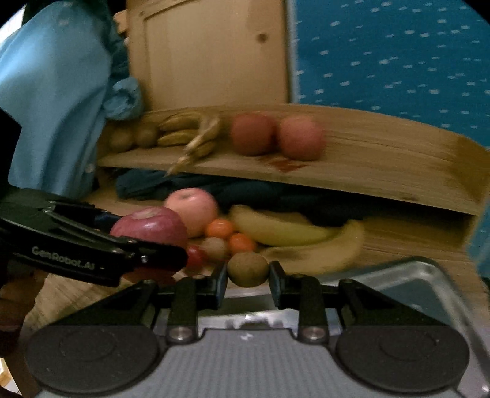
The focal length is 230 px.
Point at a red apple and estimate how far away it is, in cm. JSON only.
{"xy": [194, 205], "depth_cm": 25.4}
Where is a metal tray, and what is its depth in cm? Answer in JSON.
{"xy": [417, 282], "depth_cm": 17.8}
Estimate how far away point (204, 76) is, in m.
0.353
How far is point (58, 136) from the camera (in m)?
0.288
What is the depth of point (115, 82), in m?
0.418
